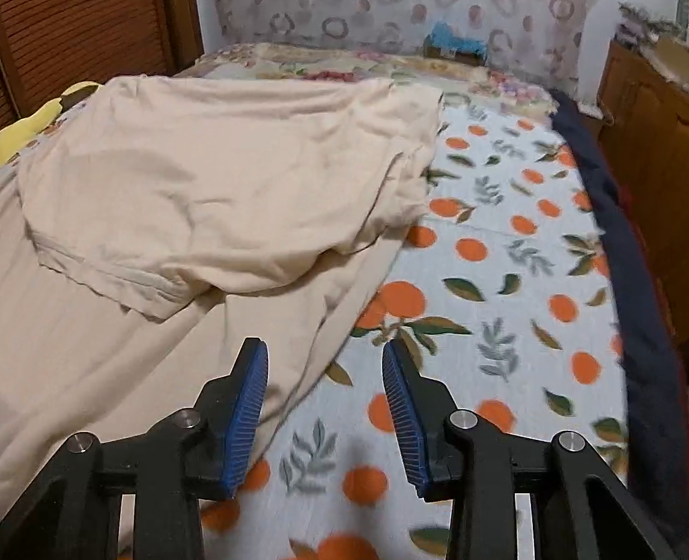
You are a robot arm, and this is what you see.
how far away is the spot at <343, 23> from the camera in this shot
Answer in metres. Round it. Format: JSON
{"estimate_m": 1.7}
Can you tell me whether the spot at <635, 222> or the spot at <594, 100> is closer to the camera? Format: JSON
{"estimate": "spot at <635, 222>"}
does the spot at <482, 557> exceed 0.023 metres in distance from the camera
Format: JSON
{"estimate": true}
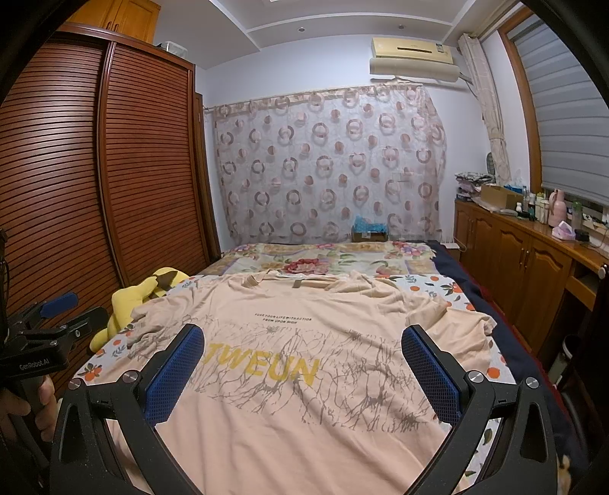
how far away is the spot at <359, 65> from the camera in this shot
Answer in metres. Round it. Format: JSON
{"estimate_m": 1.6}
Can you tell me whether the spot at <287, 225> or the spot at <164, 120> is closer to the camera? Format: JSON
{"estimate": "spot at <164, 120>"}
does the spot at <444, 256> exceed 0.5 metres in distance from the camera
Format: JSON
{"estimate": true}
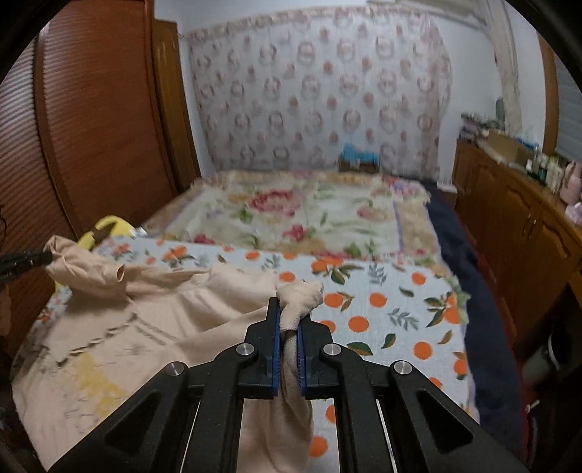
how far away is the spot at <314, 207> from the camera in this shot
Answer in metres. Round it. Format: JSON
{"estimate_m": 1.0}
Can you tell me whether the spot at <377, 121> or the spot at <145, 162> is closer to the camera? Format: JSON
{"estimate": "spot at <145, 162>"}
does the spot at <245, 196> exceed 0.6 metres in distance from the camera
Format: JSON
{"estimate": true}
